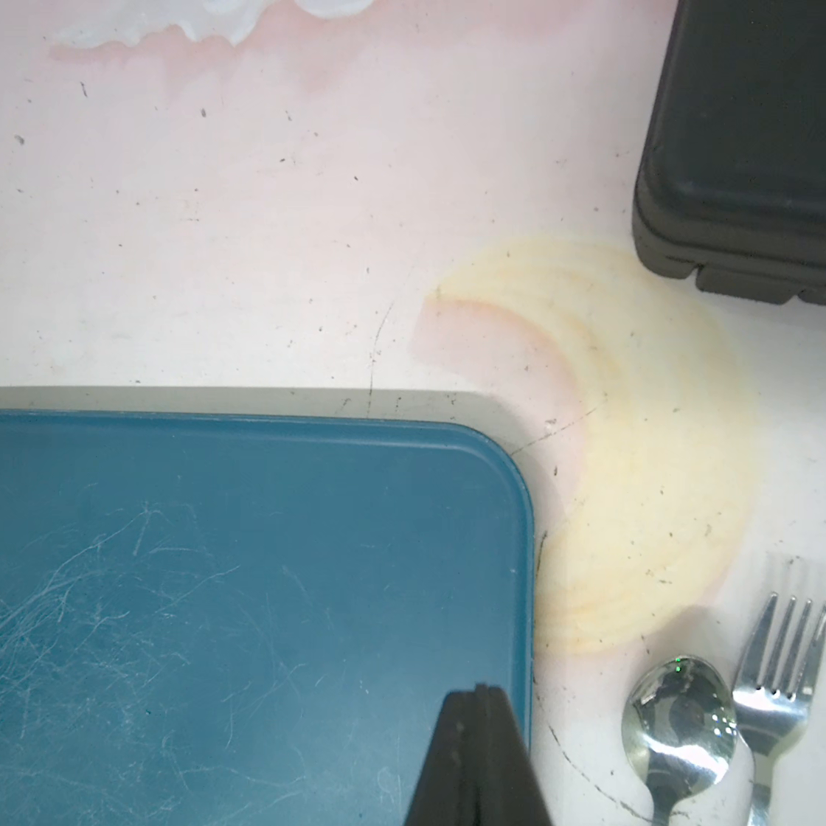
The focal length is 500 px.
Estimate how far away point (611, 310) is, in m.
0.188
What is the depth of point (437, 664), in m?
0.199
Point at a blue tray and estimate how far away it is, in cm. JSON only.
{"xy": [174, 616], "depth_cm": 23.1}
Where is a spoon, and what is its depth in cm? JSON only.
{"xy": [680, 717], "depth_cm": 16.0}
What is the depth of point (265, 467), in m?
0.223
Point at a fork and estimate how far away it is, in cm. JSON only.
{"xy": [774, 689], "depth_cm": 16.9}
